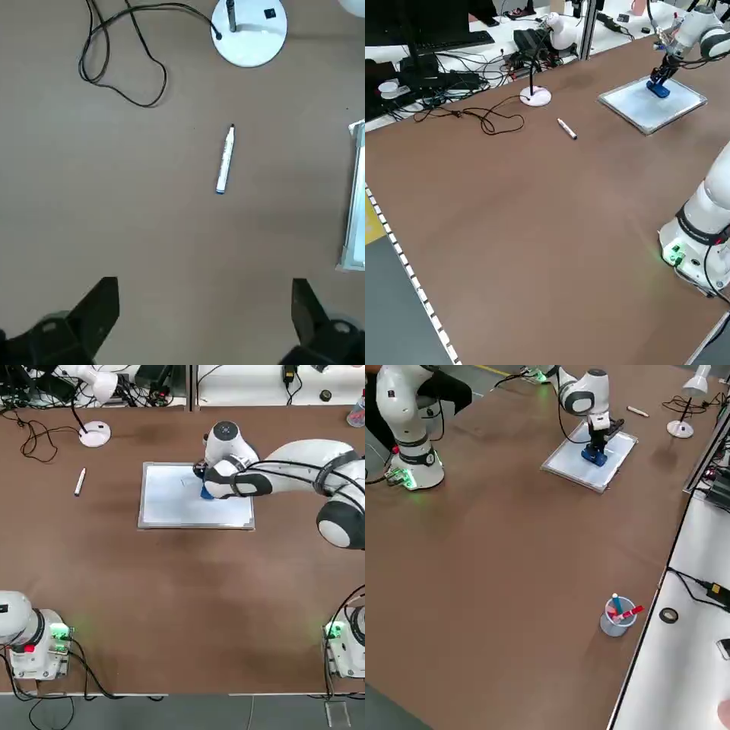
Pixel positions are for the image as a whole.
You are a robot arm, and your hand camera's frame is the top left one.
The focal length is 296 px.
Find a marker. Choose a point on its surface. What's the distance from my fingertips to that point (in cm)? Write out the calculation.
Where the fingertips would meet: at (207, 282), depth ≈ 15.6 cm
Marker: at (224, 160), depth ≈ 57.0 cm
Forward = object depth − fingertip depth = 57.0 − 15.6 = 41.4 cm
Right of the fingertips ≈ 1.2 cm
Down from the fingertips ≈ -10.0 cm
Straight-line distance = √(forward² + right² + down²) = √(41.4² + 1.2² + (-10.0)²) = 42.6 cm
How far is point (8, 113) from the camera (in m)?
0.556
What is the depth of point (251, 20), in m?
0.529
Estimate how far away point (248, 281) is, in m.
0.614
